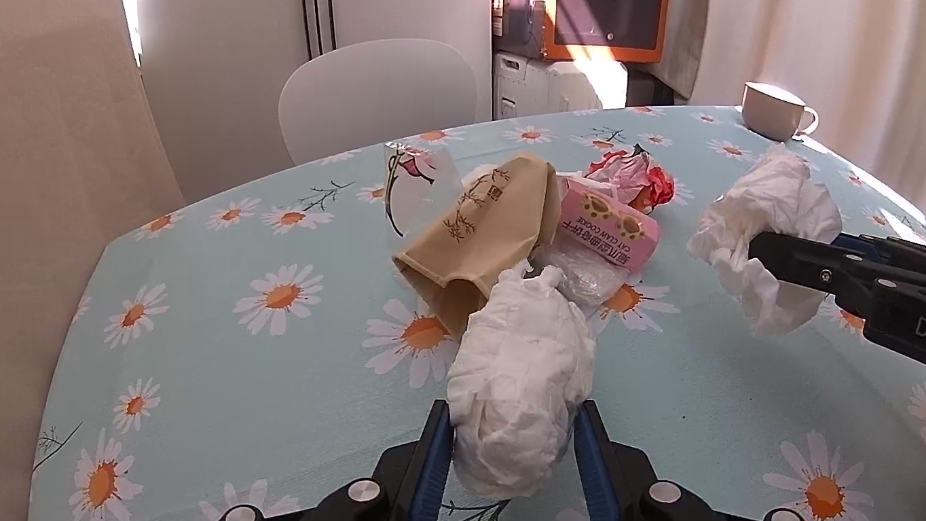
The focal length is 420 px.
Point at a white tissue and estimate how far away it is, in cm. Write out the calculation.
Location: (521, 368)
Edges: (456, 357), (578, 405)
Size in pixels = √((578 - 456)² + (405 - 357)²) = 131 px
True size ≈ 3.7 cm
Distance = focal length · true size / size in pixels = 420 · 3.7 / 131 = 11.9 cm
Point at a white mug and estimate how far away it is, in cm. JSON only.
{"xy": [774, 110], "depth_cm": 45.9}
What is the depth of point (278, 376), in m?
0.184
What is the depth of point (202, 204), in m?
0.325
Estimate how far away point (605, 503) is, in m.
0.077
